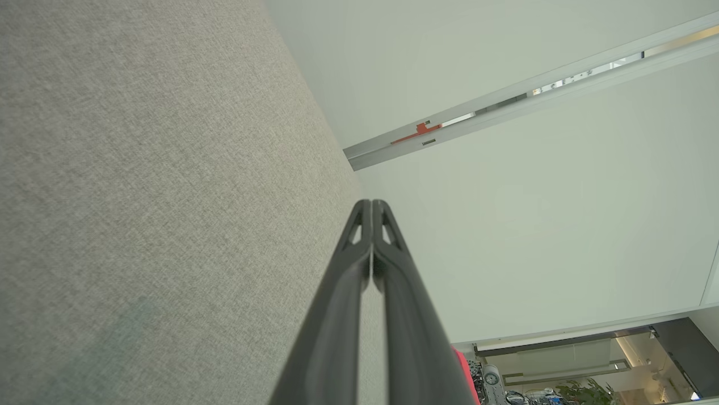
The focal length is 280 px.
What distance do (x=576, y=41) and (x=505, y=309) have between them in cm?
90.9

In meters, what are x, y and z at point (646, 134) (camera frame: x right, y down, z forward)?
(0.708, -0.165, 0.635)

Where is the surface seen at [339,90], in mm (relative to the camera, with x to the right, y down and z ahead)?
(-50, -288, 690)

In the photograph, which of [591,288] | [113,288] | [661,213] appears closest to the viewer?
[113,288]

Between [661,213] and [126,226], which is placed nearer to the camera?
[126,226]

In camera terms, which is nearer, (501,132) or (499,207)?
(501,132)

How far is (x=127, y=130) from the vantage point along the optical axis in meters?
0.151

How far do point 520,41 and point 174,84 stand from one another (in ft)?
2.216

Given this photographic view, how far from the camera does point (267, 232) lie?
228mm

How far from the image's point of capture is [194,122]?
192 millimetres

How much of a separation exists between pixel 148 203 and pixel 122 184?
0.016 metres

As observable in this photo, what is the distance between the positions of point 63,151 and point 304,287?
18.7 centimetres

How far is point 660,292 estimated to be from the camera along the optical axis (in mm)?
856

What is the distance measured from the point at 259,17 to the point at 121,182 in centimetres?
27.8

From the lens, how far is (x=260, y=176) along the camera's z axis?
0.239 metres

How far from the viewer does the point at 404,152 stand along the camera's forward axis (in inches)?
29.96

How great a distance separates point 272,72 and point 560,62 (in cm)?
63.5

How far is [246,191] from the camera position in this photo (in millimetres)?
220

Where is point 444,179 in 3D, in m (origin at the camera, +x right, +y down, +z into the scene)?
(0.246, -0.067, 0.788)

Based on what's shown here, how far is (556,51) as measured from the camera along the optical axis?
573mm

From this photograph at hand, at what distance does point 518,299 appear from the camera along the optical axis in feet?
3.326

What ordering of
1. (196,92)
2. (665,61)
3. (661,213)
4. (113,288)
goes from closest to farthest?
(113,288), (196,92), (665,61), (661,213)
